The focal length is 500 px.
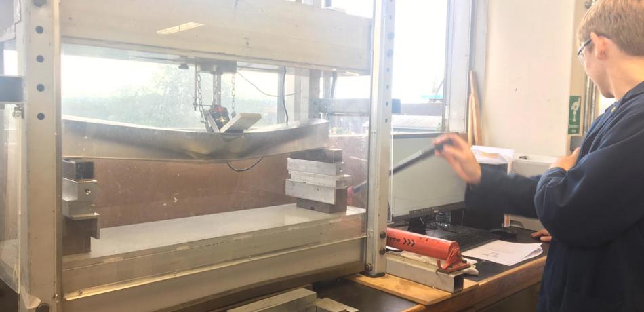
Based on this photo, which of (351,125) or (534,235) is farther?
(534,235)

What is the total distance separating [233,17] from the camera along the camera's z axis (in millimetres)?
1074

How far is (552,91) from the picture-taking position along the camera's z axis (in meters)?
2.48

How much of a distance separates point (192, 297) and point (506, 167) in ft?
5.30

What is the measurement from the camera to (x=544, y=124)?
8.25 ft

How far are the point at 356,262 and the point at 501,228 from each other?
1.03 m

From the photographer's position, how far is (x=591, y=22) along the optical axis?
118cm

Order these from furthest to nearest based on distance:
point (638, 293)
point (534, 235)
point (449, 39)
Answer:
point (449, 39)
point (534, 235)
point (638, 293)

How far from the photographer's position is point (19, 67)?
86cm

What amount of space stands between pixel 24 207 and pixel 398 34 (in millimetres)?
2143

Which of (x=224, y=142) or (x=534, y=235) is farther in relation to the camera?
(x=534, y=235)

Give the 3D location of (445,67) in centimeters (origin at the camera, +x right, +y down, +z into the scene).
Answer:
(70, -50, 285)

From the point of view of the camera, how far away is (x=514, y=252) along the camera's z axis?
1.85 meters

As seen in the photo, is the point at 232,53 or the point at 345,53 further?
the point at 345,53

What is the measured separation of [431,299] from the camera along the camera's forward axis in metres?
1.26

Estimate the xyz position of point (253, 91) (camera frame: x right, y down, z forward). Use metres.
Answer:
(-0.19, -0.18, 1.38)

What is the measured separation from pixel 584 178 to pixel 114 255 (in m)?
0.97

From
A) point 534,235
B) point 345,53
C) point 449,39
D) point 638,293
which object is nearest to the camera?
point 638,293

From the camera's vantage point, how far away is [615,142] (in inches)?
41.3

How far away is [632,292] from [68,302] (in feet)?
3.72

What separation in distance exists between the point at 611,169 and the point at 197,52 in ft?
2.89

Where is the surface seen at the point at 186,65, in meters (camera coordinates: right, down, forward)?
(-0.31, -0.21, 1.17)

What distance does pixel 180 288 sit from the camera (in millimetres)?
1066
